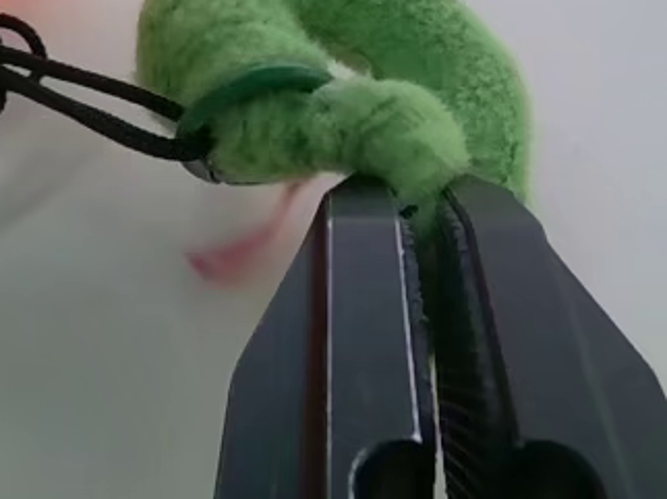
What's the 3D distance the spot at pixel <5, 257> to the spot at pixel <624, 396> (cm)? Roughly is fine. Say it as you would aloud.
nine centimetres
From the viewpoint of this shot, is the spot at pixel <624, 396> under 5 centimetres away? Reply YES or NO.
NO
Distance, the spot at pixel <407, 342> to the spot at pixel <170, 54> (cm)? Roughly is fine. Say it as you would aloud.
six centimetres
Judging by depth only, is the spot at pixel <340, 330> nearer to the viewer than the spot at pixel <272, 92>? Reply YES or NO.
YES
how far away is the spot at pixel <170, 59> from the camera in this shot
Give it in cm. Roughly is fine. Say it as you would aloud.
eleven centimetres
